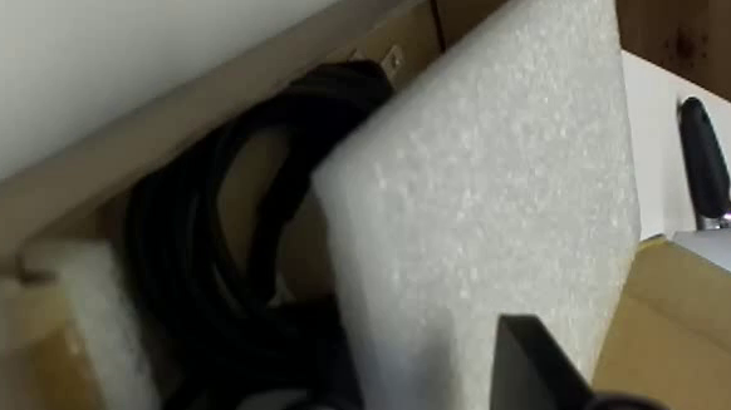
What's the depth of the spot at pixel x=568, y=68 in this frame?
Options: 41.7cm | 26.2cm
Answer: 26.2cm
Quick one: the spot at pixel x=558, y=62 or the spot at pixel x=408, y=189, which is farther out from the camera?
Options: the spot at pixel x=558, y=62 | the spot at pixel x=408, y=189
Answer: the spot at pixel x=558, y=62
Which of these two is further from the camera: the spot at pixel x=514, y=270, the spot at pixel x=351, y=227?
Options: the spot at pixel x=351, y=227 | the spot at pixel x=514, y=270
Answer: the spot at pixel x=514, y=270
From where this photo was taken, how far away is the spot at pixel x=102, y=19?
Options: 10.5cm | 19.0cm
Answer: 19.0cm
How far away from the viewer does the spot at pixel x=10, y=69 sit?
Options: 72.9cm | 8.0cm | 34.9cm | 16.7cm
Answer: 16.7cm
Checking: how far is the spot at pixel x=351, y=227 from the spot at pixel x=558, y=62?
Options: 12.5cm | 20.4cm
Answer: 12.5cm
